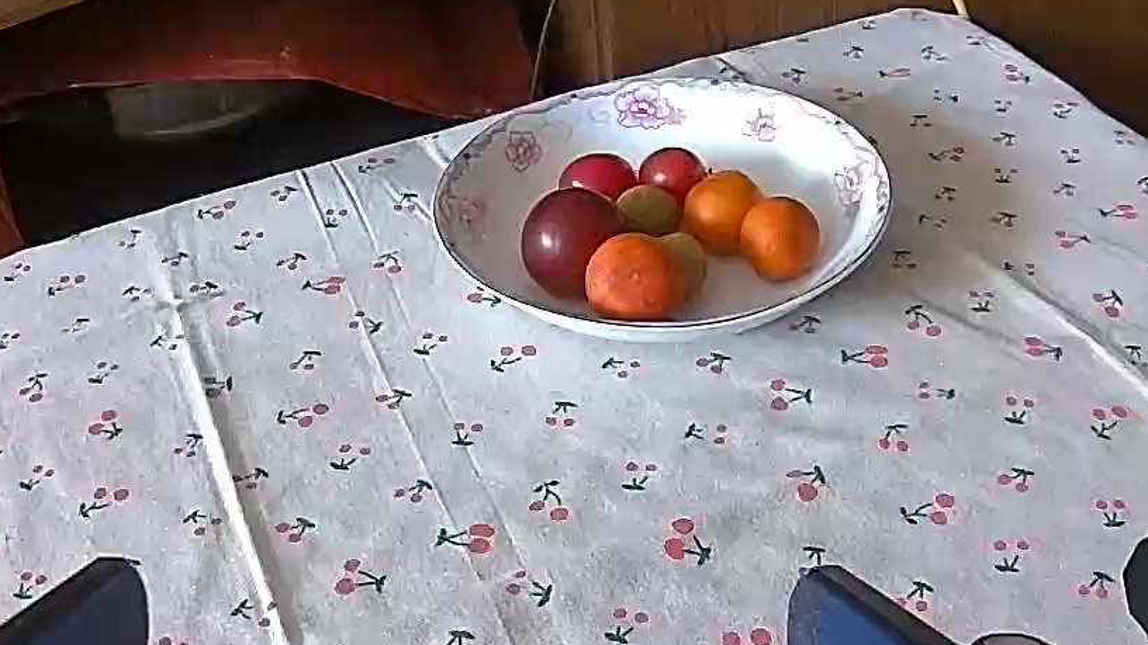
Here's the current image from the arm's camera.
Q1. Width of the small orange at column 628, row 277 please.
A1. 3.2 cm.

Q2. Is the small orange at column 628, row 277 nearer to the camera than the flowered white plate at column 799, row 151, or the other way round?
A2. The small orange.

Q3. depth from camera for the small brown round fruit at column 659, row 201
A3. 40.7 cm.

